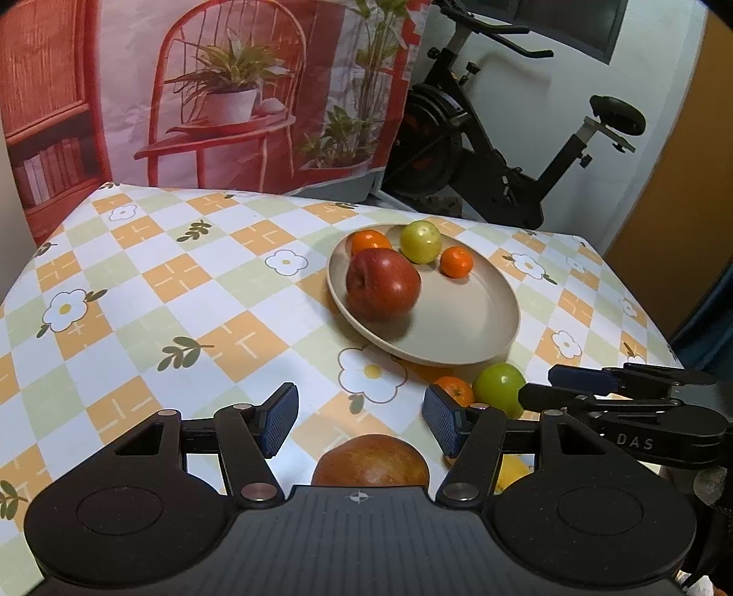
Input: Tell me the distance from the viewpoint to the spot at (615, 277). (Unit: cm) Write numbers in words.
Output: fifty centimetres
Input: Tell me the distance from the viewpoint to the spot at (309, 454). (Unit: cm) Write numbers in words.
Output: twenty-one centimetres
Input: Tell me the distance from the viewpoint to the spot at (316, 358). (Unit: cm) Write numbers in words.
Output: twenty-seven centimetres
Input: Tell me the distance from the viewpoint to the spot at (170, 296). (Unit: cm) Write numbers in words.
Output: twenty-eight centimetres
Input: Tell me the distance from the viewpoint to the spot at (423, 93). (Unit: cm) Write numbers in words.
Output: one hundred fourteen centimetres
Input: Tell me the distance from the viewpoint to the spot at (613, 349). (Unit: cm) Write numbers in words.
Output: thirty-five centimetres
Input: What depth would a depth sensor at the camera report for the spot at (557, 242), in cm? Write numbers in words.
Output: fifty-four centimetres
